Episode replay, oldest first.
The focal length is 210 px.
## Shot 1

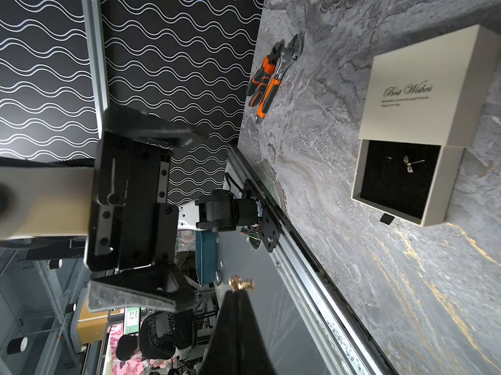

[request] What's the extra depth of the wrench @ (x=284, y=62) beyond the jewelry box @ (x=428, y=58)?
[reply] 23.3 cm
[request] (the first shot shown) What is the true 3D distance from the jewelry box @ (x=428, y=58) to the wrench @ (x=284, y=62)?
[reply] 27.9 cm
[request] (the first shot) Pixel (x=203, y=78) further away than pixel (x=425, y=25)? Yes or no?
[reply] yes
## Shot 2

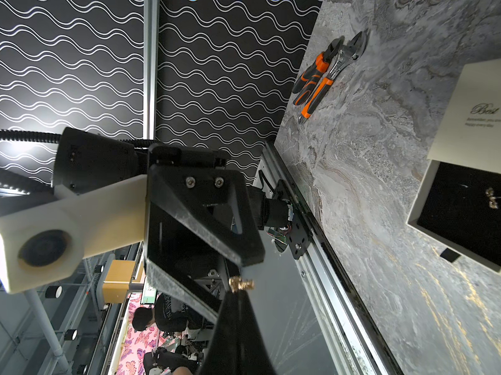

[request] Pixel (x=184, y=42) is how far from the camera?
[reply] 53.8 cm
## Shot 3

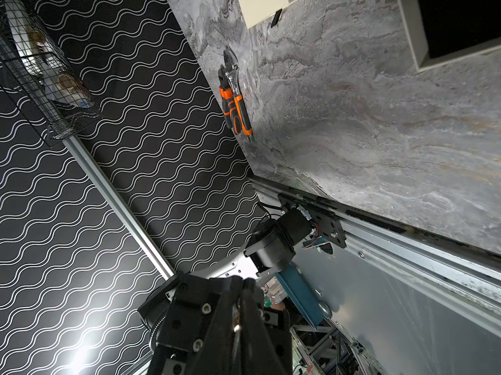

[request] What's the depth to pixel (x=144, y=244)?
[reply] 62.0 cm
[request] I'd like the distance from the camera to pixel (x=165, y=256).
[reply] 67.7 cm
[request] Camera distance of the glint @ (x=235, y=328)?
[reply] 6.9 cm
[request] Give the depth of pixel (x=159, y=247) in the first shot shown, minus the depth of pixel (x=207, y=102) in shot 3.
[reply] -48.5 cm
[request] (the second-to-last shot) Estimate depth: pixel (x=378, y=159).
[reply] 30.7 cm
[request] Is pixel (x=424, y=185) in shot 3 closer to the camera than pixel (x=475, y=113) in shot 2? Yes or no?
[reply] no
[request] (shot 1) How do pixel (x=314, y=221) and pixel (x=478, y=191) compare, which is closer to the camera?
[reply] pixel (x=478, y=191)
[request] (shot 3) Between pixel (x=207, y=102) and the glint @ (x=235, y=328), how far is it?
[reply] 67.1 cm
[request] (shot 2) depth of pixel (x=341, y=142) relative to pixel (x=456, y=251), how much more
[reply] 18.1 cm
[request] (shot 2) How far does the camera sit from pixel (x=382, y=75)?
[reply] 31.4 cm
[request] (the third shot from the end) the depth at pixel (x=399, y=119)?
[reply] 20.1 cm
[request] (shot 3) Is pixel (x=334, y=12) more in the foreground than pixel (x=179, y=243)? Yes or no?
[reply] yes
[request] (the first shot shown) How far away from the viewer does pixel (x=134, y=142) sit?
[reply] 17.3 cm
